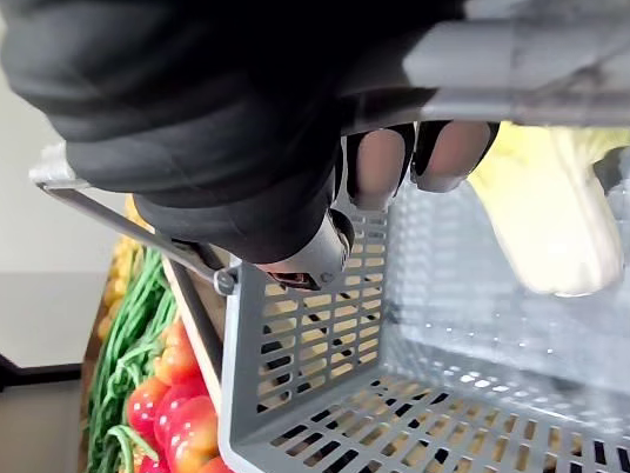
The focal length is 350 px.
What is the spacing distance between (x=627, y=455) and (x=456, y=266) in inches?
6.63

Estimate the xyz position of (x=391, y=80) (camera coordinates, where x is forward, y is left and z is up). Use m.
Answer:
(0.069, -0.015, 0.030)

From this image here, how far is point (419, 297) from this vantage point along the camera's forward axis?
35.9cm

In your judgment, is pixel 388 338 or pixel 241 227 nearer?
pixel 241 227

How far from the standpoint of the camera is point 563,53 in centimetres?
5.9

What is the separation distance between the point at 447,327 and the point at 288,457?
7.30 inches

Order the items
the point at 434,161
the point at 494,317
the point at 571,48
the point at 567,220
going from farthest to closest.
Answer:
1. the point at 494,317
2. the point at 567,220
3. the point at 434,161
4. the point at 571,48

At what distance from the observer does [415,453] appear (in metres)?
0.247

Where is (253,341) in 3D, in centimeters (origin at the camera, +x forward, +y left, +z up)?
(26.1, 4.5, -7.7)

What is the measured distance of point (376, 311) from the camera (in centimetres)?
37.8

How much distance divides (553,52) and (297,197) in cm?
5.0

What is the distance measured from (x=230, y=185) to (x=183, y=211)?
0.015 metres

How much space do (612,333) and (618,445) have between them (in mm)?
73

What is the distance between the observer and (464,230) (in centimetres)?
32.1

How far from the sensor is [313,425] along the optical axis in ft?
0.908

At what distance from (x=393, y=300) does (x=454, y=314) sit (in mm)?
64

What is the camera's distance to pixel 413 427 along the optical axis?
0.272m

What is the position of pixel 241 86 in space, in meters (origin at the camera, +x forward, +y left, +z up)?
(0.054, 0.011, 0.022)

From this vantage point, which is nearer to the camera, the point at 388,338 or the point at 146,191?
the point at 146,191

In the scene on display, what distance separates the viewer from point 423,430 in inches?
10.57

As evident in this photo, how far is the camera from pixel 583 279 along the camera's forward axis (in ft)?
0.767

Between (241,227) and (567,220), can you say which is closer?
(241,227)

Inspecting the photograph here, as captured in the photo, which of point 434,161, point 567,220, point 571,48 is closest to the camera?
point 571,48
